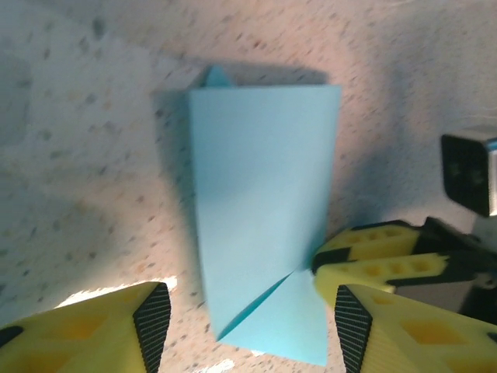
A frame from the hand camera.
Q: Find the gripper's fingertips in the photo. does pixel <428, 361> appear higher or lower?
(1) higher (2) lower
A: 2
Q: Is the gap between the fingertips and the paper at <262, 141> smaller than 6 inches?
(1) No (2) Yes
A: 2
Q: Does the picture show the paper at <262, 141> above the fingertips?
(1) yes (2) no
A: 1
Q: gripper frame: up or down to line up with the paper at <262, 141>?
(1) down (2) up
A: 2
